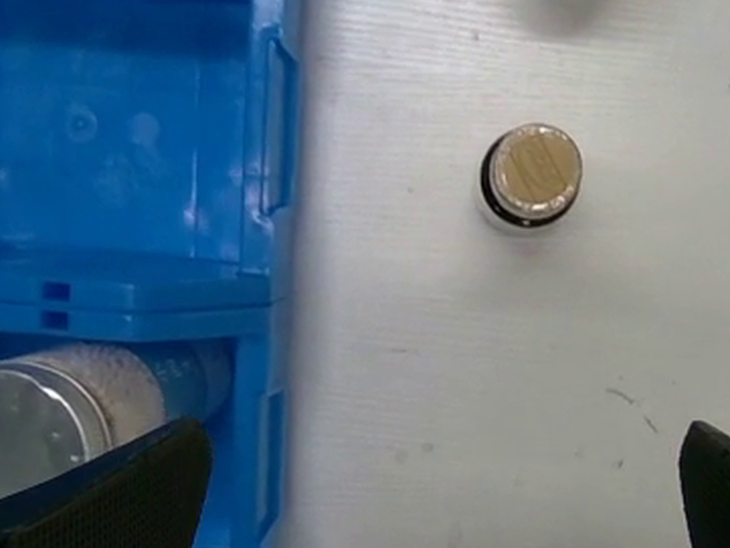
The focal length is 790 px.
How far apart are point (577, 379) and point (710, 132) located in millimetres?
139

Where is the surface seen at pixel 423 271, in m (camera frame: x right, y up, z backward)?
(0.030, 0.001, -0.403)

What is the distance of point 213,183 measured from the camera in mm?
414

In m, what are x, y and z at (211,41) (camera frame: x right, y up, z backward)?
(-0.073, 0.112, -0.410)

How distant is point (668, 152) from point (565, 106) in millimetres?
56

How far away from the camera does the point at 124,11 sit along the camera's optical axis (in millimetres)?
416

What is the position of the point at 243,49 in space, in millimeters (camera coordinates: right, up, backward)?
(-57, 108, -408)

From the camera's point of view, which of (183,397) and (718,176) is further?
(718,176)

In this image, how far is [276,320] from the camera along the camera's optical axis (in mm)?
366

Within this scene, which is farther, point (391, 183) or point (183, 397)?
point (391, 183)

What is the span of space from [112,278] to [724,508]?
10.10 inches

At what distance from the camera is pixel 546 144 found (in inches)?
9.52

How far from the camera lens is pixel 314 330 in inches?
16.29

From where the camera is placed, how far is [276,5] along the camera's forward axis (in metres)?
0.350

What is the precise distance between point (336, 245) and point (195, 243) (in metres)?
0.071

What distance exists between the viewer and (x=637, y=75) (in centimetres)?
38.1

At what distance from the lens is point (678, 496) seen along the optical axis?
1.275 feet

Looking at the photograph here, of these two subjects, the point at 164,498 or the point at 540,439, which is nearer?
the point at 164,498

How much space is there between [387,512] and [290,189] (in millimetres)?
175

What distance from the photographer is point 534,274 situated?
394mm

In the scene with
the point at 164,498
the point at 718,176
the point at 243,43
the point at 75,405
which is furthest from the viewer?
the point at 243,43

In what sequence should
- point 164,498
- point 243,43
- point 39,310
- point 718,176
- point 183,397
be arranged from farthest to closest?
point 243,43, point 718,176, point 183,397, point 39,310, point 164,498

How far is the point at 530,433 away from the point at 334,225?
146 mm
